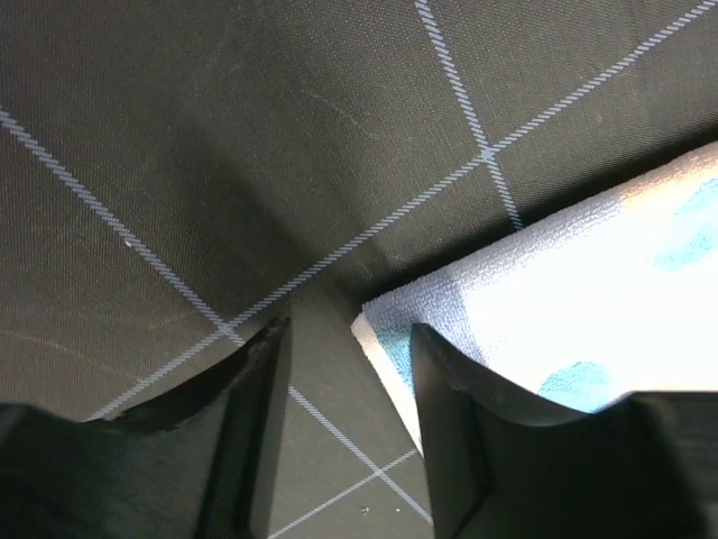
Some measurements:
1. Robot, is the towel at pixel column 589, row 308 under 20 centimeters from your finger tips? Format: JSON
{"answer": true}
